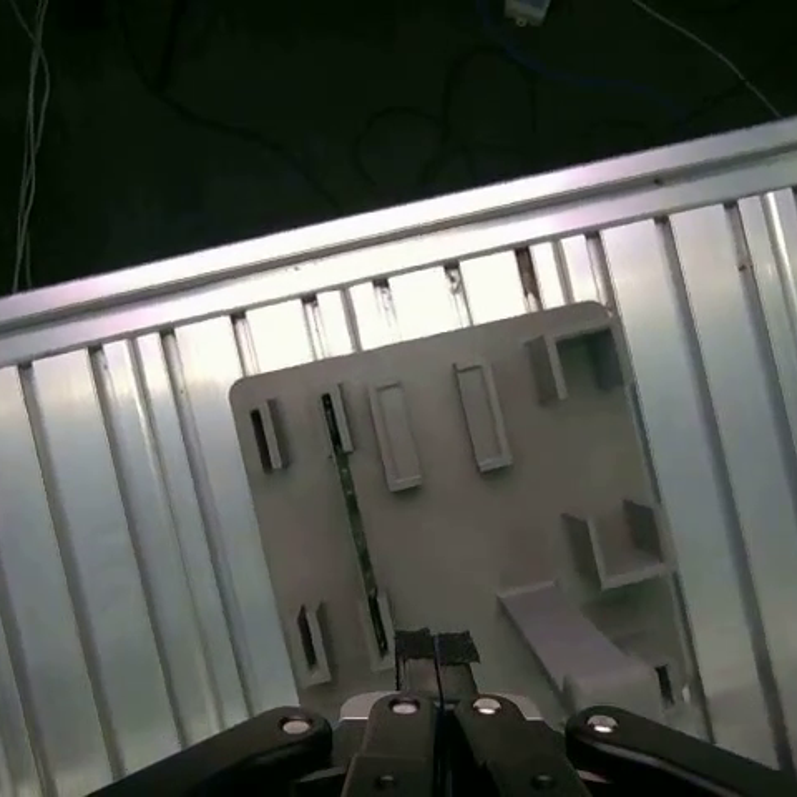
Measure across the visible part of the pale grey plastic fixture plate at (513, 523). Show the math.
Physical size ≈ 19.9 cm
Opposite edges: (274, 588), (653, 504)
Apparent size = √((653 − 274)² + (588 − 504)²) = 388 px
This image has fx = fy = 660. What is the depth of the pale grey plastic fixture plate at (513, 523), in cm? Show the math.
Depth = focal length × physical size / apparent size = 660 × 19.9 / 388 = 33.9 cm
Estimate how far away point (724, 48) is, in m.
1.19
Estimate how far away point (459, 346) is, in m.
0.35
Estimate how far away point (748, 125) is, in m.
1.19
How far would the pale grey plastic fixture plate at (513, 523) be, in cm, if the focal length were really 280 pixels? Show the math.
Depth = focal length × physical size / apparent size = 280 × 19.9 / 388 = 14.4 cm
